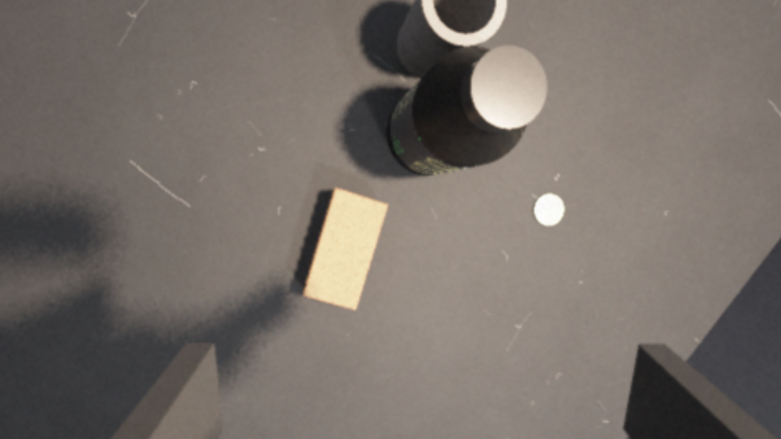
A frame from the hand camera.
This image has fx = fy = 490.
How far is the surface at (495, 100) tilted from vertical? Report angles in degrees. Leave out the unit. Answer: 90
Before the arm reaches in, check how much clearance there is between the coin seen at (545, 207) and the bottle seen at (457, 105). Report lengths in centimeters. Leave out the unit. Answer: 5.9
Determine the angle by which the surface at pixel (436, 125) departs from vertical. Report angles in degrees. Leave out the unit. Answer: 28
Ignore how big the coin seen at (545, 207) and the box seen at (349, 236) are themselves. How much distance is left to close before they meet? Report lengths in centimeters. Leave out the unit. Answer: 10.2
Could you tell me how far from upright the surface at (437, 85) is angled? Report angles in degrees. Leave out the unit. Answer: 28
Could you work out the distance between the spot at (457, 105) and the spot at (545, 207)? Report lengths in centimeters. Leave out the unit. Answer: 14.9
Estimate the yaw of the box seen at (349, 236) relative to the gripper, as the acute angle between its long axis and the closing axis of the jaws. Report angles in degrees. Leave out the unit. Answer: 73
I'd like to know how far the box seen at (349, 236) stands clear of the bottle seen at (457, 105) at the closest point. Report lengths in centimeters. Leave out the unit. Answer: 2.7
